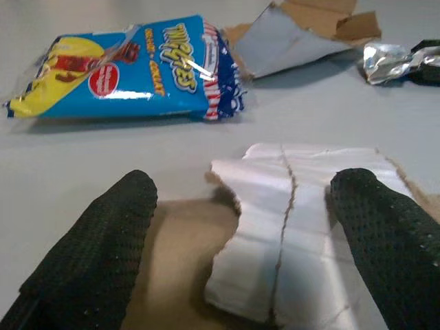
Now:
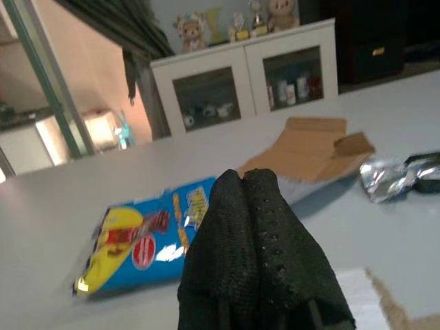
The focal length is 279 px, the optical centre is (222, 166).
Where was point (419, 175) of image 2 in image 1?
[425, 61]
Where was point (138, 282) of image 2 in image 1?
[94, 113]
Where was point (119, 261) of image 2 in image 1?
[70, 86]
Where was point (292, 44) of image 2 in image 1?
out of view
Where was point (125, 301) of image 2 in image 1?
[77, 135]
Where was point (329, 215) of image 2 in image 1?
[320, 88]
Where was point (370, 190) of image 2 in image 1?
[368, 71]
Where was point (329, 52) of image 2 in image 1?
out of view
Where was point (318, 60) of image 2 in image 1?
out of view
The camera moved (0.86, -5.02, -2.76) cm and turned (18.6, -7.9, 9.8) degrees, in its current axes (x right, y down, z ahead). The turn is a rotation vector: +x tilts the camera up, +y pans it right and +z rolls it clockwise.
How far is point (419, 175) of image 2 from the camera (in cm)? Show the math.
Same point in image 1: (425, 61)
Lens distortion: small
Without the rotation = (425, 61) rotated by (-18.6, 7.9, -9.8) degrees = (454, 114)
Parallax in y = 114 - 175 = -61 px
Pixels from centre = 114 - 166 = -52 px
Depth = (focal length × move down - pixels from centre × move ahead) / parallax = (279 × (-5.02) - (-52) × (-2.76)) / (-61) = (-1400.58 - 143.52) / (-61) = -1544.1 / (-61) = 25.3 cm
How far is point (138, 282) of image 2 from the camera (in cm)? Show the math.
Same point in image 1: (94, 113)
Lens distortion: small
Without the rotation = (94, 113) rotated by (-18.6, 7.9, -9.8) degrees = (139, 223)
Parallax in y = 223 - 282 = -59 px
Pixels from centre = 223 - 166 = 57 px
Depth = (focal length × move down - pixels from centre × move ahead) / parallax = (279 × (-5.02) - 57 × (-2.76)) / (-59) = (-1400.58 - (-157.32)) / (-59) = -1243.26 / (-59) = 21.1 cm
